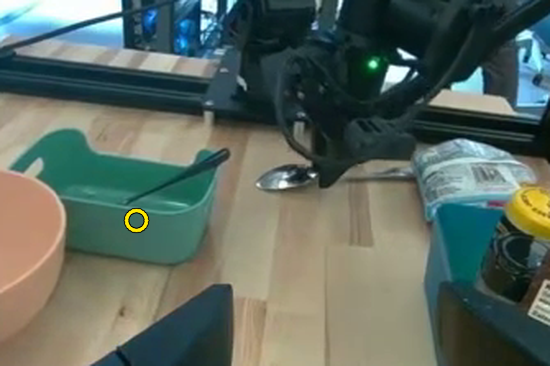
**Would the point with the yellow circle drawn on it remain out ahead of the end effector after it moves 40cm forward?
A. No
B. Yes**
A.

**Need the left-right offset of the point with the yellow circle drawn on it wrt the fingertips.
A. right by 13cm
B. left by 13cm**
B.

